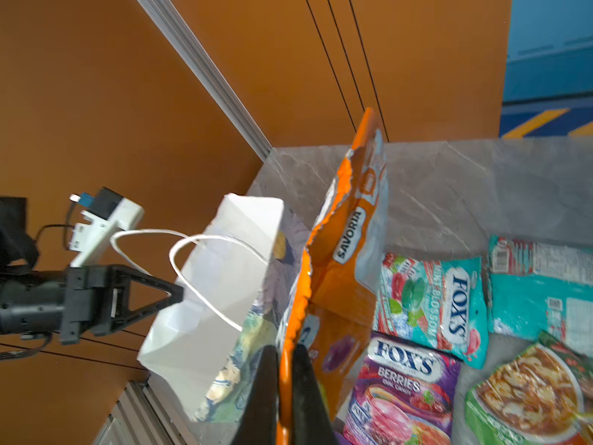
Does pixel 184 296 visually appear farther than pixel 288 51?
No

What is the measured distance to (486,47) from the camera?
0.380m

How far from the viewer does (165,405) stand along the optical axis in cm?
55.2

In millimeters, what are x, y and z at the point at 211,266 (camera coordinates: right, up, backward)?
(-114, -54, -329)

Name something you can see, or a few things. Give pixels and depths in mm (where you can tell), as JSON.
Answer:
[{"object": "orange snack packet", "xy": [348, 250]}, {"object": "bag", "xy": [204, 311], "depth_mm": 321}]

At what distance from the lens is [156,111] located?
0.590 meters

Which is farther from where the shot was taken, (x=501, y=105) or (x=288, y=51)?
(x=288, y=51)

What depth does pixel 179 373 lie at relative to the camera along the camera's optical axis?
10.80 inches

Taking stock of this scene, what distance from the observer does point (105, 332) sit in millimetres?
250

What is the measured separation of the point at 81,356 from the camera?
54.6cm

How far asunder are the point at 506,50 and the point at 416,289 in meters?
0.352

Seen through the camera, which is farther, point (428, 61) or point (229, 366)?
point (428, 61)

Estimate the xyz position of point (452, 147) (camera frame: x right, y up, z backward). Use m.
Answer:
(0.318, 0.144, -0.526)

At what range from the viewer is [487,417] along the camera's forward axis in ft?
1.022

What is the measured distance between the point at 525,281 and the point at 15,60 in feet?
2.823

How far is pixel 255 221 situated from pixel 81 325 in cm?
20.8

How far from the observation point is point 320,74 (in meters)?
0.537

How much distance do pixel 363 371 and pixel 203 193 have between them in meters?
0.582
